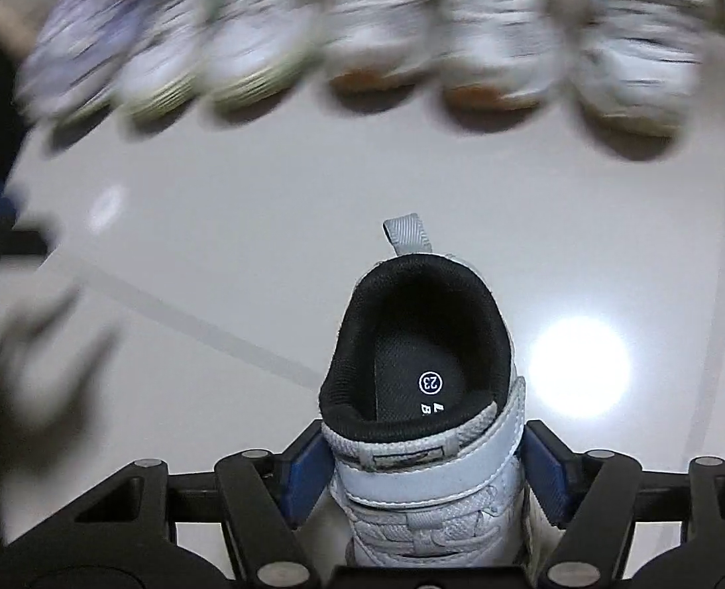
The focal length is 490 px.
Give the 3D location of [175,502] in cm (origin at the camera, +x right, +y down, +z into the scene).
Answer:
(-3.8, 4.0, 8.7)

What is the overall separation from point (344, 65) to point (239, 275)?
0.136 metres

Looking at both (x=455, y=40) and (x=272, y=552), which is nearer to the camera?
(x=272, y=552)

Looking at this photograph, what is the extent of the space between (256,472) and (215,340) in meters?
0.186

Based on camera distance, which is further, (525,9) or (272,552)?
(525,9)

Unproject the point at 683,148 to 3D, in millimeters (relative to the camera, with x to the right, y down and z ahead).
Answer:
(188, -90, 240)

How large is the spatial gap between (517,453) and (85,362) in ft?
0.909

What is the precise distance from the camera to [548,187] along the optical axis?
9.87 inches

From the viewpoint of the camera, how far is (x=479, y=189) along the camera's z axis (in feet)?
0.852

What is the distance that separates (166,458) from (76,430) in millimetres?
79

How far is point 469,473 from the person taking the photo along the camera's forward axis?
0.111m

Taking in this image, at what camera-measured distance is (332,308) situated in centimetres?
25.6

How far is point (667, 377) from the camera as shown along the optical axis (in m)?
0.202

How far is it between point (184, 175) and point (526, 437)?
281 mm

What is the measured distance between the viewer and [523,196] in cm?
25.2

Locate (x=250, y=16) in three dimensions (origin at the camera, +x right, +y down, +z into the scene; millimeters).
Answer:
(-81, -186, 290)

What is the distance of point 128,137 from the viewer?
0.348m

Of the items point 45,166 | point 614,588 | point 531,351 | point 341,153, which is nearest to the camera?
point 614,588

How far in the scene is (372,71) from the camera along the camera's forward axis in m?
0.267

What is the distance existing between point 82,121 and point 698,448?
0.514 metres

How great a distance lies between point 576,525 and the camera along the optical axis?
6.4 centimetres

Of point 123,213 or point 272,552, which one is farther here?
point 123,213

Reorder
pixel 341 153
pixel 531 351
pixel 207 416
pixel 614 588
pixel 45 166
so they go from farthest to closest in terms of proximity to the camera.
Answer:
pixel 45 166
pixel 341 153
pixel 207 416
pixel 531 351
pixel 614 588
